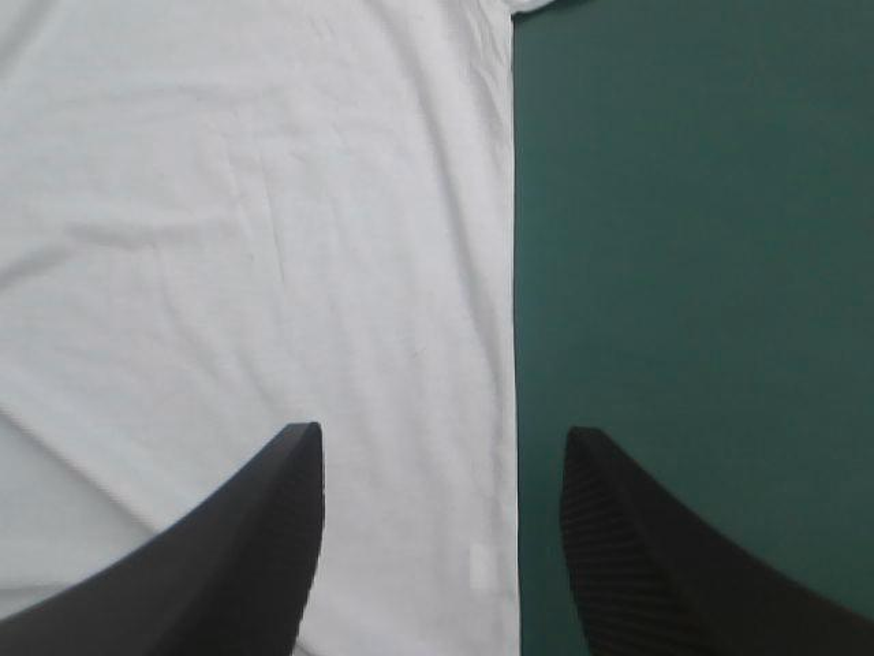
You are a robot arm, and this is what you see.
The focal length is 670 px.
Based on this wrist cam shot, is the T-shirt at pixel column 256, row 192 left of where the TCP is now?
yes
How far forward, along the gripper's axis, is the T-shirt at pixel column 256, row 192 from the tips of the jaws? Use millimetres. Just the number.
284
